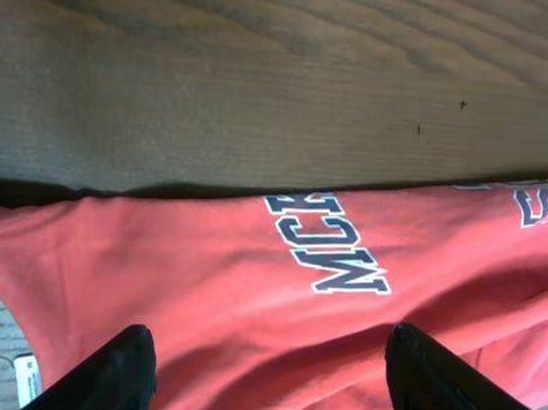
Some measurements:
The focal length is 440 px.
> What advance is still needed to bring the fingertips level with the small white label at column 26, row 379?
approx. 0.077 m
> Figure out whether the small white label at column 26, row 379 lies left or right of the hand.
left
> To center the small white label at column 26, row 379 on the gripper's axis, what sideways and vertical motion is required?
left 0.118 m, down 0.101 m
